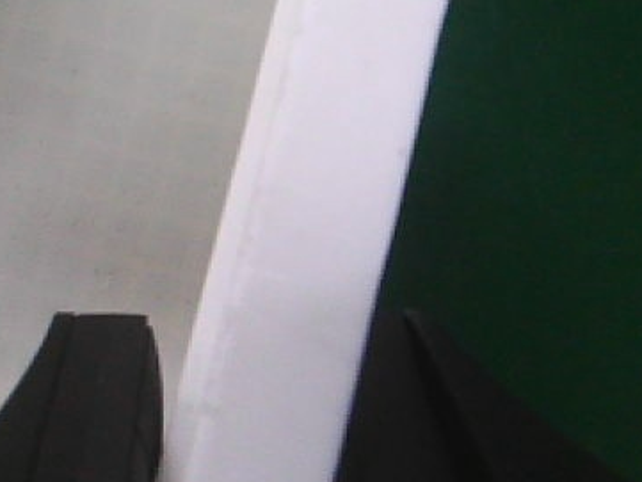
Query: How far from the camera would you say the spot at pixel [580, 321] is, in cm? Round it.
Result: 36 centimetres
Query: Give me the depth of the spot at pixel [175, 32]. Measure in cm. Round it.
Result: 31 centimetres
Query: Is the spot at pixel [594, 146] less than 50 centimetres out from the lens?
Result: yep
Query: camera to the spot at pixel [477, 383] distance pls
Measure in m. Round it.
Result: 0.10 metres
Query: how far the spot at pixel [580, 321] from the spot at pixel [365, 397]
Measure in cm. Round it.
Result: 28 centimetres
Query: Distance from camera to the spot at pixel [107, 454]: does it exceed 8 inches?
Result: nope
